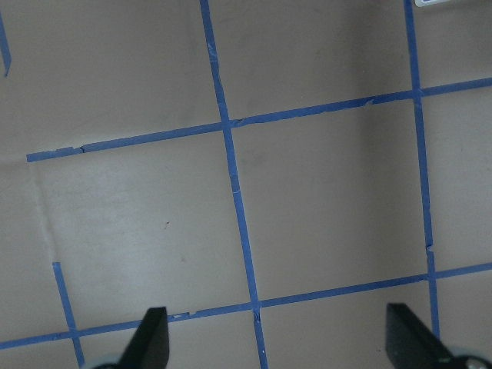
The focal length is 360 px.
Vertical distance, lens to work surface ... 446 mm
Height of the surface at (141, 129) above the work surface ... 0 mm
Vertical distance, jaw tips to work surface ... 298 mm
